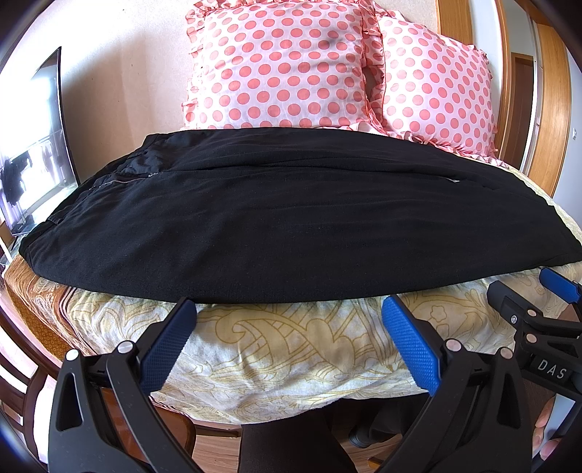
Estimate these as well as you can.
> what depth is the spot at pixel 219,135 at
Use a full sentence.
From the lens, the spot at pixel 219,135 is about 41.9 cm away.
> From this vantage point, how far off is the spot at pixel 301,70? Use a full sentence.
From the look of it, the spot at pixel 301,70 is 40.8 cm from the camera.
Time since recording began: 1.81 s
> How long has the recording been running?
The recording has been running for 1.81 s.
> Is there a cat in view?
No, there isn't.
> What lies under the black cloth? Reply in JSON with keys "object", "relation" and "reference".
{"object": "yellow patterned fabric", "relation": "under", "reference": "black cloth"}
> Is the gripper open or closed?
It's open.
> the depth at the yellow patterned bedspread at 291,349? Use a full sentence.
The camera sees the yellow patterned bedspread at 291,349 at a depth of 10.1 cm.
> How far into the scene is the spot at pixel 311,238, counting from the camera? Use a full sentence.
The picture puts the spot at pixel 311,238 at a depth of 15.2 cm.
